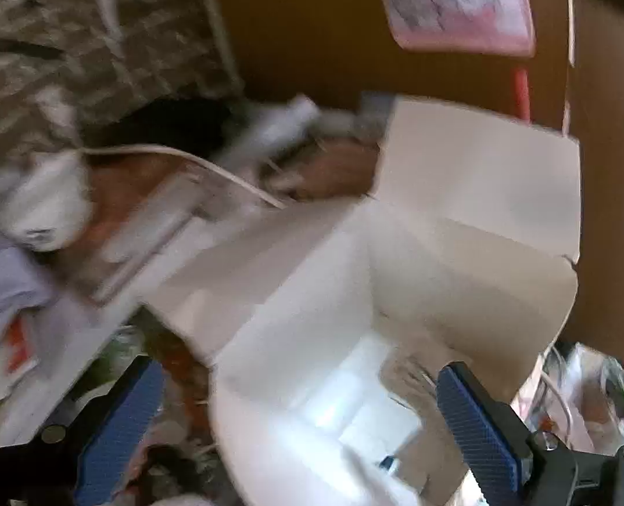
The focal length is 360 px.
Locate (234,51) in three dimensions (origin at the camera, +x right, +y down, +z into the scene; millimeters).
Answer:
(-146, -393, 603)

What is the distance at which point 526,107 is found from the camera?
0.753 ft

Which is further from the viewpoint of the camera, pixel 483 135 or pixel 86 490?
pixel 483 135

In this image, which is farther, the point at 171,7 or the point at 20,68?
the point at 171,7

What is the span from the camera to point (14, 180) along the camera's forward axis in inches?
14.92

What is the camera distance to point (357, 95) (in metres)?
0.52

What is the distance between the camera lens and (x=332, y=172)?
345 mm

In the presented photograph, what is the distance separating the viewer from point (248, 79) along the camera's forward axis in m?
0.63

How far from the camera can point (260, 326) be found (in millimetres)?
193

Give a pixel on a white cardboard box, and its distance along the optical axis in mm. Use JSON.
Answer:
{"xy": [308, 333], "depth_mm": 237}

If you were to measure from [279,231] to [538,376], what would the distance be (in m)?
0.18

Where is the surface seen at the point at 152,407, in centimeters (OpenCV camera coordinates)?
(-5.0, 4.8, 9.7)

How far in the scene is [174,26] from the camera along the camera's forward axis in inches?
21.75

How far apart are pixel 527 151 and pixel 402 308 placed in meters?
0.17

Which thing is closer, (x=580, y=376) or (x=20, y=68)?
(x=20, y=68)

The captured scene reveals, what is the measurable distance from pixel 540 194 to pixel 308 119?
34.3 centimetres

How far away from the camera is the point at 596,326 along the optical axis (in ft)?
1.57

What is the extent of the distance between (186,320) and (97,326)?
133mm
